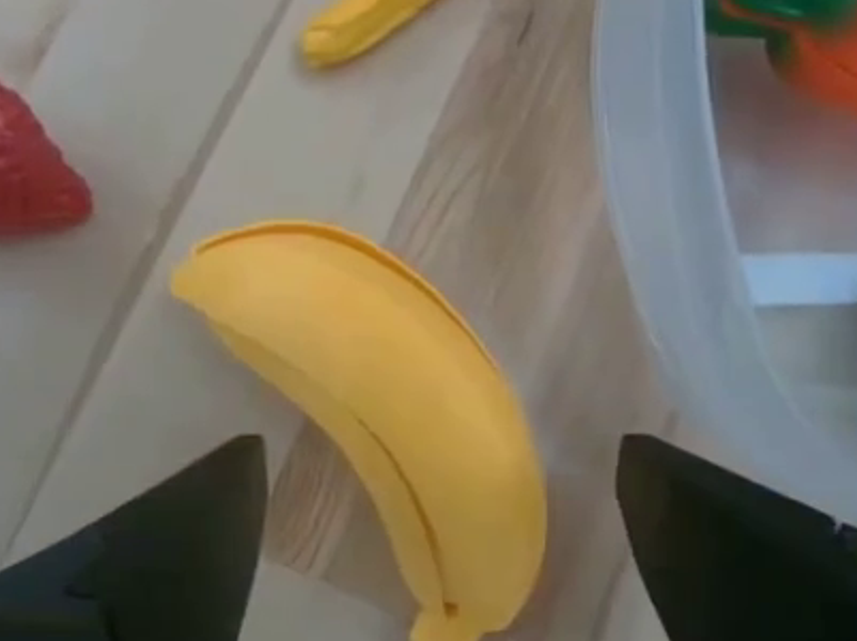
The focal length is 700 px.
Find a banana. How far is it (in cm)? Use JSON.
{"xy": [372, 424], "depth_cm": 12.3}
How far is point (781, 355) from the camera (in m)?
0.161
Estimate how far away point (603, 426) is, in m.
0.157
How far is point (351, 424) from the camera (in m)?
0.126
